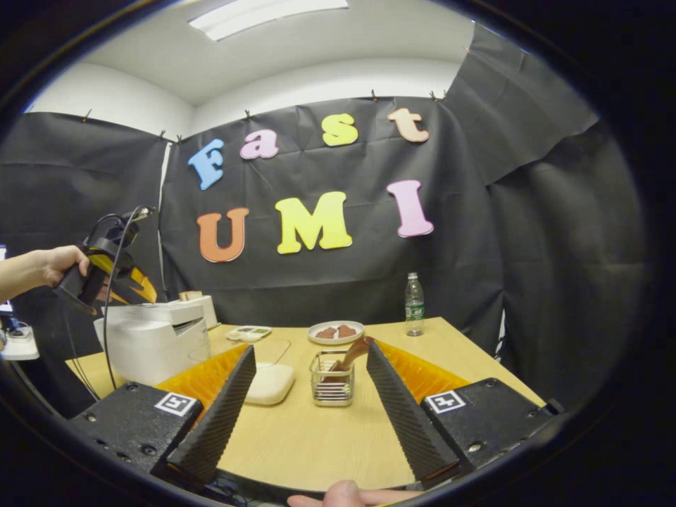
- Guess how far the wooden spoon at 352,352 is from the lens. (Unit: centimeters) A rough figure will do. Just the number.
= 32
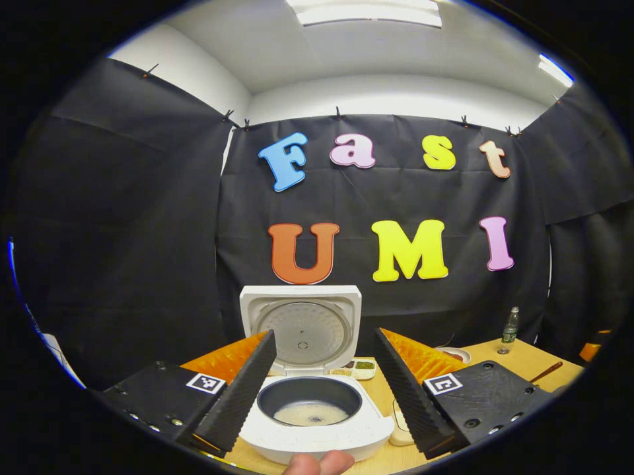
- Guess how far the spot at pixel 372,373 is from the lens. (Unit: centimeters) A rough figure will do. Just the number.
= 55
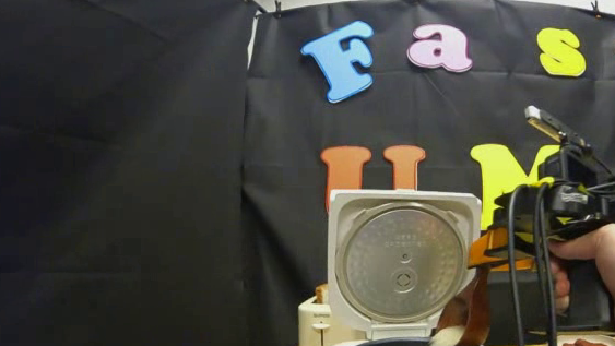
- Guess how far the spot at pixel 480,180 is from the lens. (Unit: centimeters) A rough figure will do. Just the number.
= 92
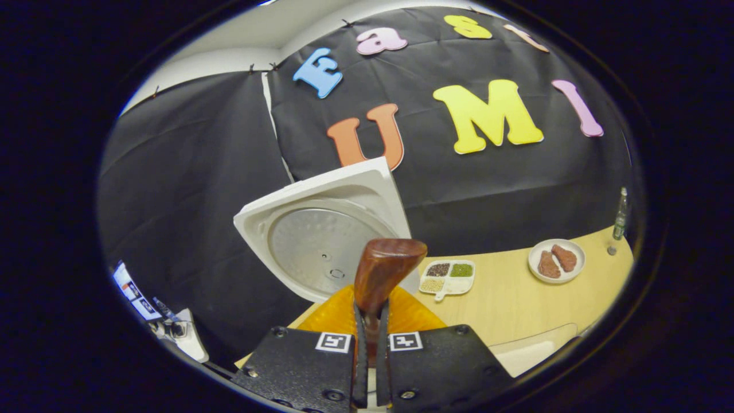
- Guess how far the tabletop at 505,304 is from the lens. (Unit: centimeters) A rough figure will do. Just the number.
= 30
